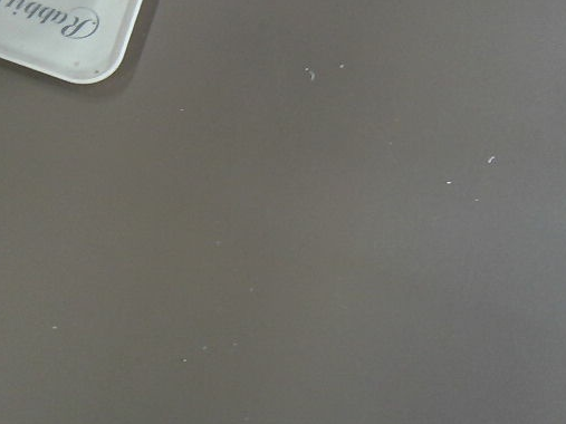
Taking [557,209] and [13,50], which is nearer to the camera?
[13,50]

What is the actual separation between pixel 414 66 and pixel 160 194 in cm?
23.6

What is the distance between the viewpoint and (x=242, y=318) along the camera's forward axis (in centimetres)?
42.9

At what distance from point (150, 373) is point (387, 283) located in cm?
21.1

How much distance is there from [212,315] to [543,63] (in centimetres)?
34.9

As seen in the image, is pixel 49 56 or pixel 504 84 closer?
pixel 49 56

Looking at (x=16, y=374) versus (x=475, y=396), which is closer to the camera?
(x=16, y=374)

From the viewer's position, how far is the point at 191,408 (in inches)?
16.82

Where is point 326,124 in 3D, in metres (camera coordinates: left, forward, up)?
(-0.036, 0.432, 0.072)

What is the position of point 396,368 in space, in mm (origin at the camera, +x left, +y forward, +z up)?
(-96, 443, -133)

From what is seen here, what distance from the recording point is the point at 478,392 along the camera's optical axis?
1.479 feet

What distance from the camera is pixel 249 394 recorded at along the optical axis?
43.2 cm

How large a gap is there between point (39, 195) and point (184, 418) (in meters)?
0.22

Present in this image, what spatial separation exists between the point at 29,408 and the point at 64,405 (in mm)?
28

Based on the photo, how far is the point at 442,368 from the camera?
44.7cm

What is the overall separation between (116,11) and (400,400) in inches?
15.58

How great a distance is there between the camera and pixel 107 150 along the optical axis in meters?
0.41

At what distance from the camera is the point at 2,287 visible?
16.11 inches

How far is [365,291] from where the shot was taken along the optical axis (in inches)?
17.27

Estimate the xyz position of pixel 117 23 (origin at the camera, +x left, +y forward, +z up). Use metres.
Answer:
(0.132, 0.409, 0.150)

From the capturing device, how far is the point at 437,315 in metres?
0.45
